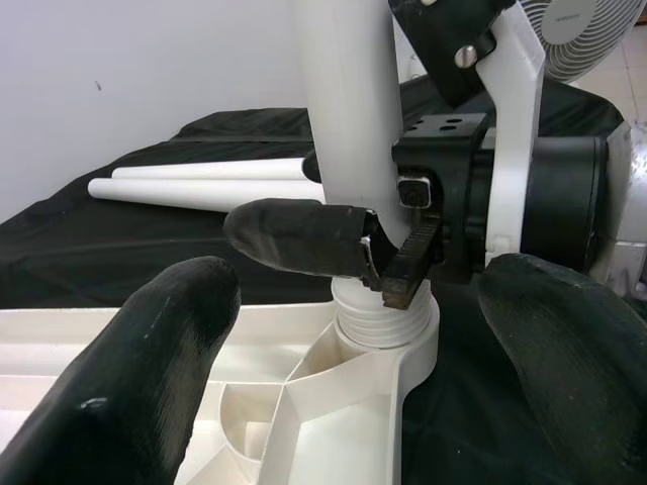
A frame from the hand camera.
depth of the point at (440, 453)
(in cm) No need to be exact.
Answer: 16 cm.
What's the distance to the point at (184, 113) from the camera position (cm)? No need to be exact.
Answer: 60 cm.
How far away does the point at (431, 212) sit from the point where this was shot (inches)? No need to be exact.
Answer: 6 in.
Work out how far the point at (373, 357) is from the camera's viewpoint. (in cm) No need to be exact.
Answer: 17 cm.
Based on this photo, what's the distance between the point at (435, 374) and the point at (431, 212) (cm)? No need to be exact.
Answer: 9 cm.
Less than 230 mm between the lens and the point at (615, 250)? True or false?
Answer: True.
